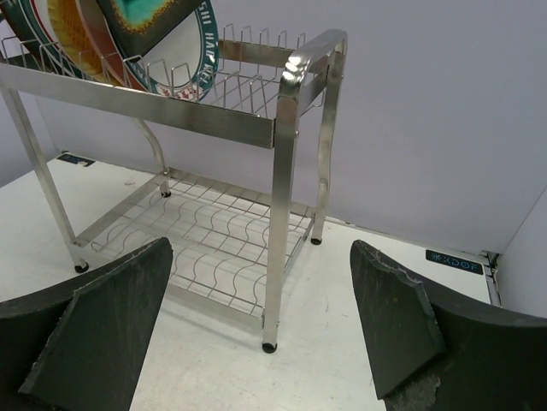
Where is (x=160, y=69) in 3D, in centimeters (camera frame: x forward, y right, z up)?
(42.1, -14.4, 17.8)

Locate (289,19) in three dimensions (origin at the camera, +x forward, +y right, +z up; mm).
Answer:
(583, 27, 335)

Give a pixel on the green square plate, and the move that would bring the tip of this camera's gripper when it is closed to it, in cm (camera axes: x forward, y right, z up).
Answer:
[141,17], offset (19.5, -13.1, 21.7)

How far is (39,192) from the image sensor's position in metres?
0.801

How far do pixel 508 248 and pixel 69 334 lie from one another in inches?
31.65

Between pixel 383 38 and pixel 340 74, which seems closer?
pixel 340 74

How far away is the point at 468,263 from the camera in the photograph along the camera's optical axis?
686mm

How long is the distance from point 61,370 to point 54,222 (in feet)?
2.547

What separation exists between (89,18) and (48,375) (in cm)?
37.8

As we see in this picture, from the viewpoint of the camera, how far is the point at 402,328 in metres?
0.091

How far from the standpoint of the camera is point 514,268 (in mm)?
634

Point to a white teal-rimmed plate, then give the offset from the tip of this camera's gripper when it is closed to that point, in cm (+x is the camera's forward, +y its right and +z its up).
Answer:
(189, 51), offset (32.1, -11.3, 24.1)

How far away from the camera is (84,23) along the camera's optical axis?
338 mm

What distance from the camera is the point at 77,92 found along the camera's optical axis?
36.3cm

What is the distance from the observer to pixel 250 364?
496 mm

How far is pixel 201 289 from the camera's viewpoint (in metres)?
0.596

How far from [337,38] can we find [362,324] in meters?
0.328

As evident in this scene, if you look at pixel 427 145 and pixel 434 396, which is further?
pixel 427 145
